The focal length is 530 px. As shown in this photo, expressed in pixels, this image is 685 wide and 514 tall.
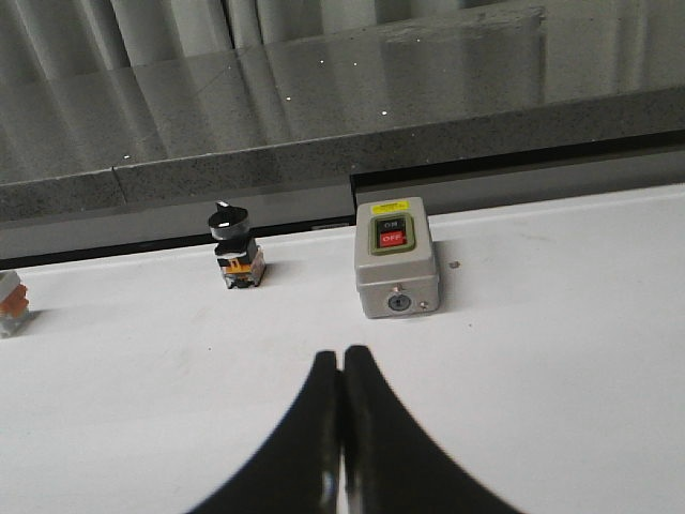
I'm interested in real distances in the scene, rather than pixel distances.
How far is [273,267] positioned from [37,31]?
879 mm

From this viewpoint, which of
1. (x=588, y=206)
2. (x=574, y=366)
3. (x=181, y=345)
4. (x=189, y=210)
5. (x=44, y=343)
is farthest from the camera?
(x=189, y=210)

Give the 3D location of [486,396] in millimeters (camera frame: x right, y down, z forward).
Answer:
(88, 91, 316)

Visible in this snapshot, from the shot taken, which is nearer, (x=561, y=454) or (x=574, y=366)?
(x=561, y=454)

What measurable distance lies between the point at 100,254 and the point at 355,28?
2.212 feet

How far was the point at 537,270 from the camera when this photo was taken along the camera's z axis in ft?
1.355

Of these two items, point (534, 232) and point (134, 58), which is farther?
point (134, 58)

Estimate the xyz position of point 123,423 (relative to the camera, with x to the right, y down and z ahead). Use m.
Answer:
(-0.142, 0.117, 0.349)

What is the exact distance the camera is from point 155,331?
432 mm

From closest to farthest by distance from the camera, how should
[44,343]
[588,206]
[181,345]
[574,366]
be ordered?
[574,366], [181,345], [44,343], [588,206]

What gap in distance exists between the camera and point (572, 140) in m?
0.459

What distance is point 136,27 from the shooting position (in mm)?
1026

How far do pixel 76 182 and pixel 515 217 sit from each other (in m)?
0.416

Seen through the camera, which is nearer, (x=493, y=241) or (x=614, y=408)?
(x=614, y=408)

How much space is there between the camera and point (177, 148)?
52.7 cm

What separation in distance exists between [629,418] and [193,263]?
386 mm

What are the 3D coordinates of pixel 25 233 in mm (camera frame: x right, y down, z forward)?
(-330, -11, 559)

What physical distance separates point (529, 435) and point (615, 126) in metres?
0.292

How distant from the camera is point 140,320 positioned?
0.450 meters

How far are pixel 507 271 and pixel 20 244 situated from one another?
1.629 ft

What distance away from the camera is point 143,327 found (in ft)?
1.441

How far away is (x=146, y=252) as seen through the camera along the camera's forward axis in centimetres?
55.6

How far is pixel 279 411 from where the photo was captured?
1.100 ft
